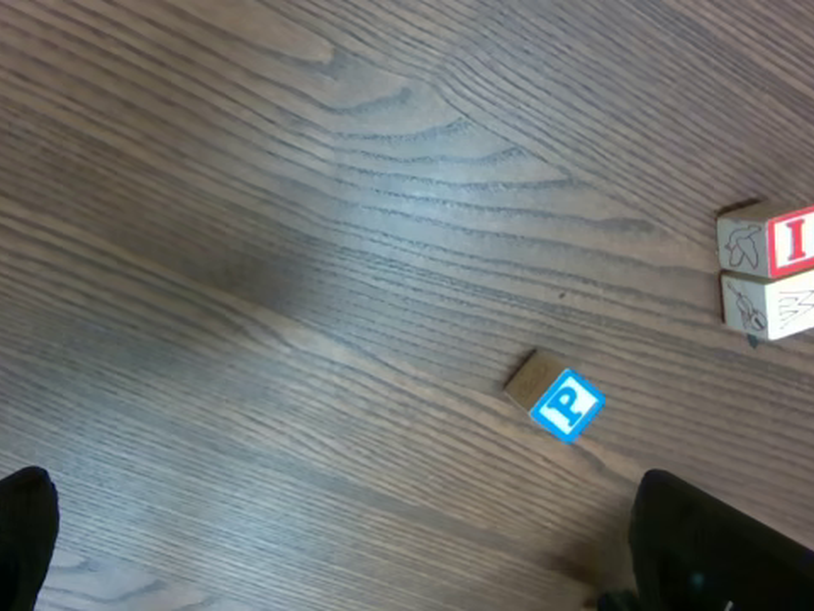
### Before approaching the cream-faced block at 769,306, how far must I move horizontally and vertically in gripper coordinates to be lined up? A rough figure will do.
The gripper should go 0.22m to the right and 0.05m down.

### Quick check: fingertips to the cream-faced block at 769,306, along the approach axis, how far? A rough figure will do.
0.18m along the approach axis.

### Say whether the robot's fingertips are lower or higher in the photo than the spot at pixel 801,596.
In the photo, the robot's fingertips appear higher than the spot at pixel 801,596.

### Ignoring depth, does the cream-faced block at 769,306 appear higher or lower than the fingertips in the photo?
The cream-faced block at 769,306 is higher in the photo.

